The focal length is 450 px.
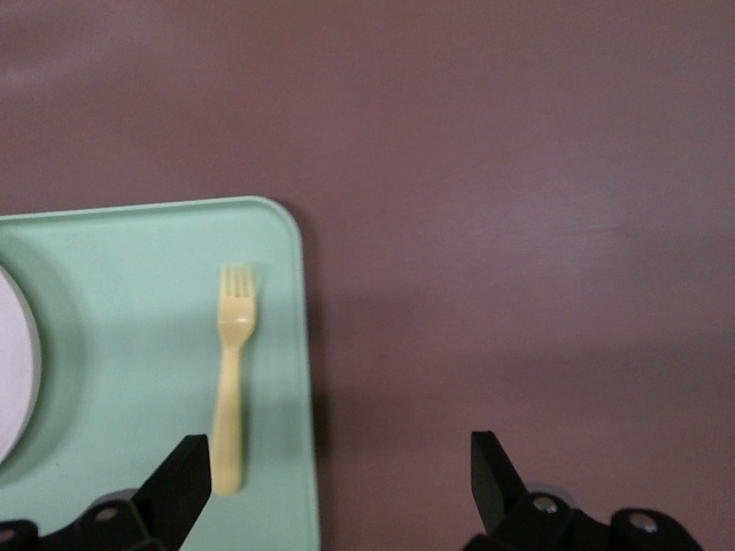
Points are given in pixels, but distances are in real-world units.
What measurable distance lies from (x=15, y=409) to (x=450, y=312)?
0.305 m

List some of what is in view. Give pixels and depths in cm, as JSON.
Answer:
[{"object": "fork", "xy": [231, 379], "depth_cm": 29.7}]

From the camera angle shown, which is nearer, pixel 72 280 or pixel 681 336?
pixel 681 336

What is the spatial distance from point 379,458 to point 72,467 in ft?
0.712

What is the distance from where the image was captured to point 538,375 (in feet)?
0.932

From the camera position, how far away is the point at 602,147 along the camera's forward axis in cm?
27.9

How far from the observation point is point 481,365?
28.7 cm

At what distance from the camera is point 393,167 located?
29.1cm

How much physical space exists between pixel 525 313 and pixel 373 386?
0.109 meters

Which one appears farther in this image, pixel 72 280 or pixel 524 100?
pixel 72 280

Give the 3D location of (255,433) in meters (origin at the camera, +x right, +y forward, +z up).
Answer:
(-0.077, 0.299, -0.105)

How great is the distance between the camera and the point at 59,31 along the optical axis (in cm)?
31.0

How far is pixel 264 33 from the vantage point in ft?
0.975

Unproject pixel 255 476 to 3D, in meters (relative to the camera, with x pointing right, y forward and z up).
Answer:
(-0.078, 0.299, -0.135)

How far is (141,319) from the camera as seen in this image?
0.999 feet

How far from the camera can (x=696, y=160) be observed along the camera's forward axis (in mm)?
274

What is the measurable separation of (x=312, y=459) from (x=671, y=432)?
0.229 meters
